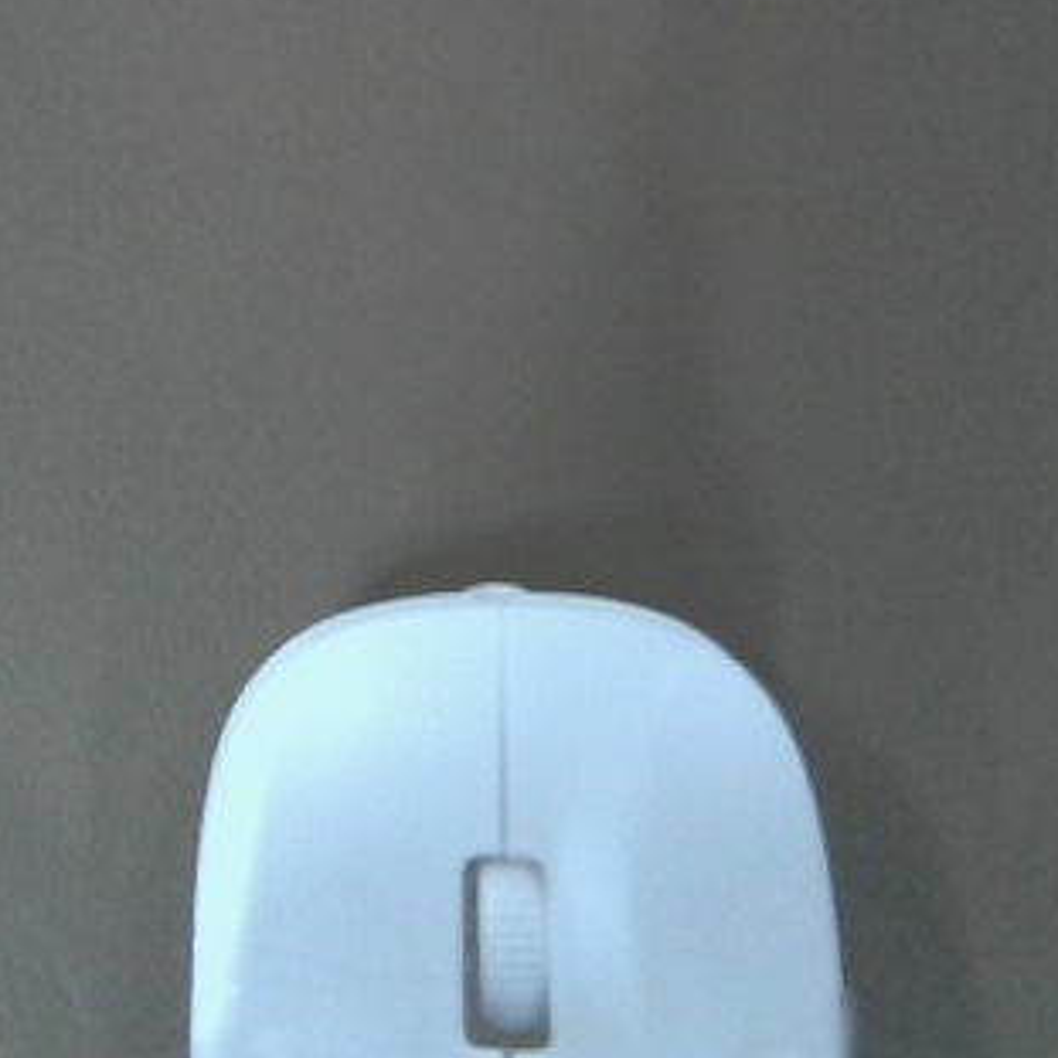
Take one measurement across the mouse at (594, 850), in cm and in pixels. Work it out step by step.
Actual size ≈ 5.0 cm
Opposite edges: (199, 850), (824, 850)
Size in the image = 824 − 199 = 625 px
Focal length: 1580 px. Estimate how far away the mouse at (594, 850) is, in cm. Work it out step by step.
Depth = focal length × actual size / size in the image = 1580 × 5.0 / 625 = 12.6 cm
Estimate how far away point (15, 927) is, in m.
0.159
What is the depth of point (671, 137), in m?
0.150
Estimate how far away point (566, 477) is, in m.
0.153
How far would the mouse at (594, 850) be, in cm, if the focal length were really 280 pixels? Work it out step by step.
Depth = focal length × actual size / size in the image = 280 × 5.0 / 625 = 2.2 cm
